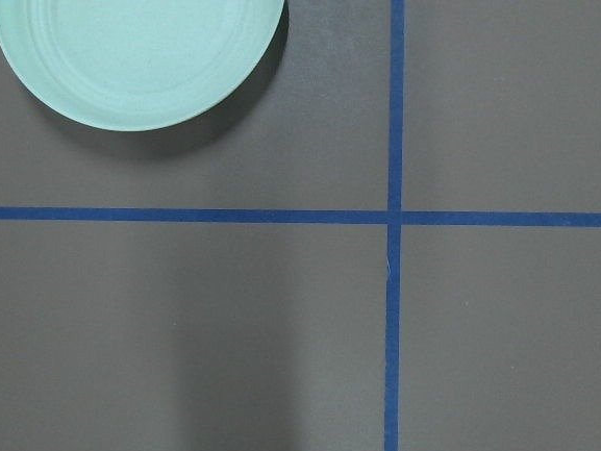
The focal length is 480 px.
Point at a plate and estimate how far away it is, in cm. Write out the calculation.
Position in the image: (116, 65)
Edges: (10, 65), (255, 65)
Size in the image = 255 − 10 = 245 px
Physical size ≈ 18.6 cm
Depth = focal length × physical size / size in the image = 480 × 18.6 / 245 = 36.4 cm
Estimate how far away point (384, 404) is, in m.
0.36
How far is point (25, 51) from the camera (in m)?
0.37
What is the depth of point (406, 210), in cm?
36.5
